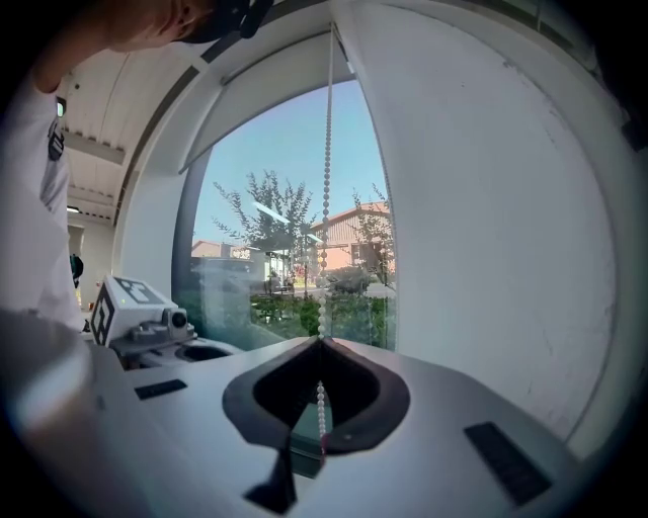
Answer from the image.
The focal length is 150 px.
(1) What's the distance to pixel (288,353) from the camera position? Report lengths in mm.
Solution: about 80mm
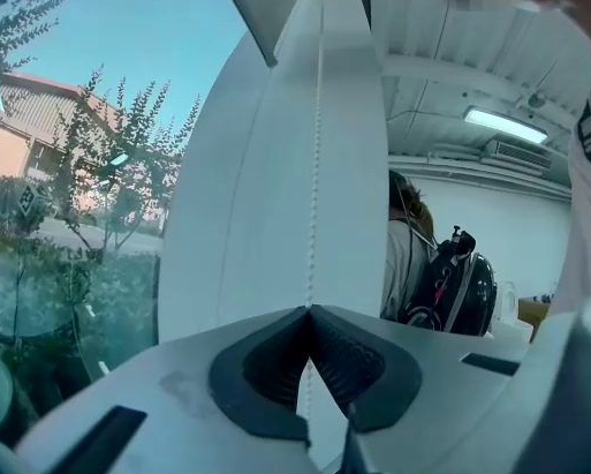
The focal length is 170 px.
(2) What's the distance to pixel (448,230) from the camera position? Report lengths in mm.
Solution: about 2109mm
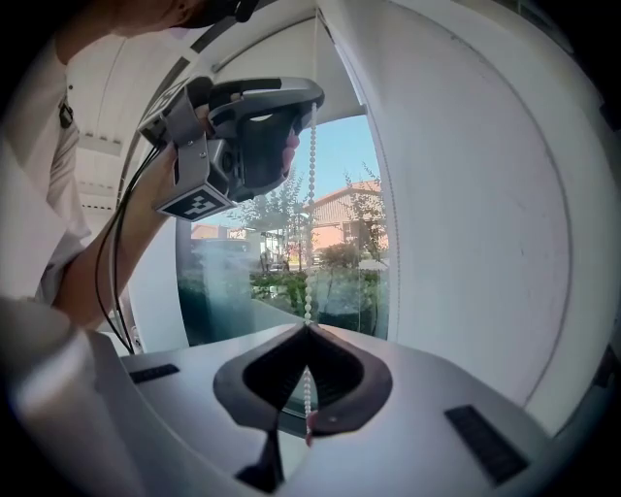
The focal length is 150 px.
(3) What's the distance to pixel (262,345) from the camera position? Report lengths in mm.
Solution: about 72mm
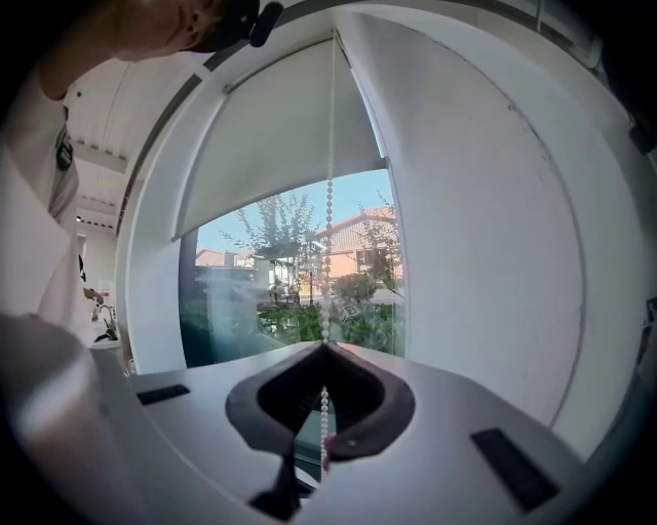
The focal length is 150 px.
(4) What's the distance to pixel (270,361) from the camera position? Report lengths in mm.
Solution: about 71mm
